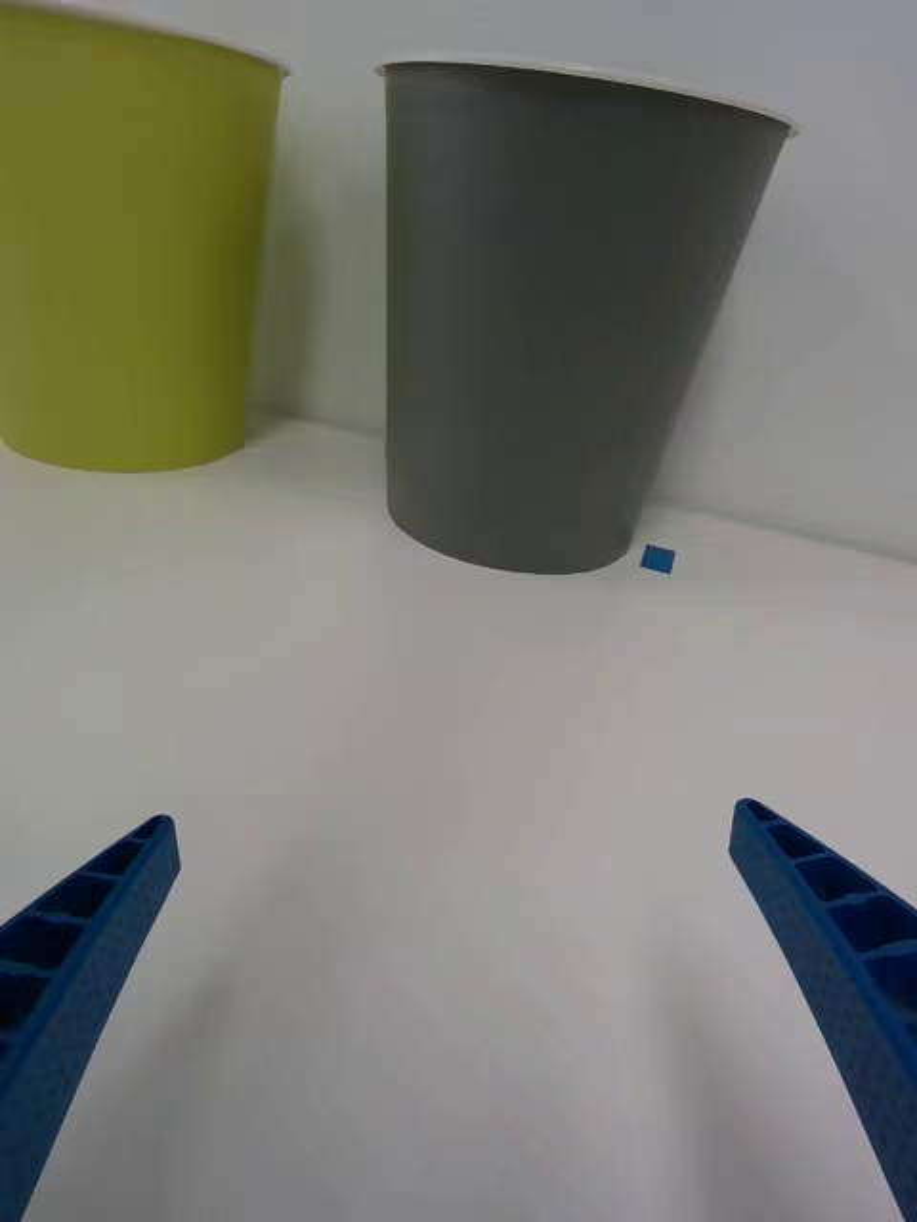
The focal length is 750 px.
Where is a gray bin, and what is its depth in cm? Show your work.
Pixel: (553, 287)
Endpoints: (512, 570), (591, 78)
Span in the image = √((591 - 512)² + (570 - 78)²) = 498 px
Physical span ≈ 22.5 cm
Distance = focal length · physical span / span in the image = 750 · 22.5 / 498 = 33.9 cm
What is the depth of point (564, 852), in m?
0.244
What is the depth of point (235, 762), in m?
0.259
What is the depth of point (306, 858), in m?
0.228
